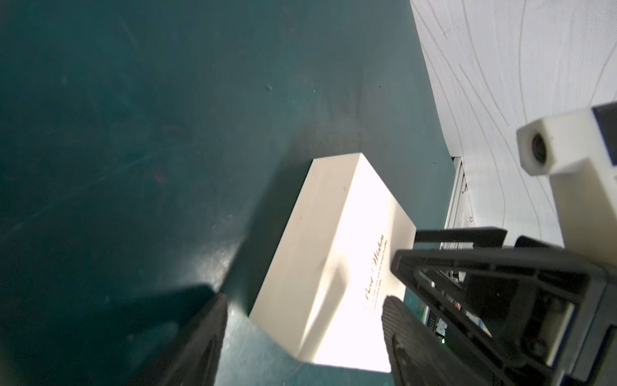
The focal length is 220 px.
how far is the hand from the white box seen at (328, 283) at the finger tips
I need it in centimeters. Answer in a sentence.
The distance separating the white box seen at (328, 283) from the fingertips is 1.4 centimeters.

